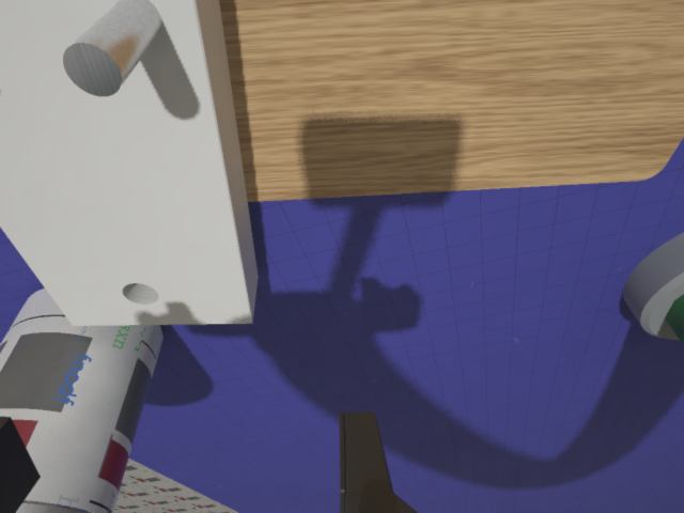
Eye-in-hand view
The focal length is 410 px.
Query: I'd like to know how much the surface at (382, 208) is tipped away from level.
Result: approx. 0 degrees
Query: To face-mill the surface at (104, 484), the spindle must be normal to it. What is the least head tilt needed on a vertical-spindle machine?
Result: approx. 90 degrees
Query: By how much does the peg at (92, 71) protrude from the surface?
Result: approx. 0.033 m
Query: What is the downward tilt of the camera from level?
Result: approx. 44 degrees
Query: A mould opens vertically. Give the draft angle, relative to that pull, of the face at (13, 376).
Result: approx. 0 degrees
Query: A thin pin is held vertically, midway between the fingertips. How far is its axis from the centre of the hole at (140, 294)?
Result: approx. 0.061 m
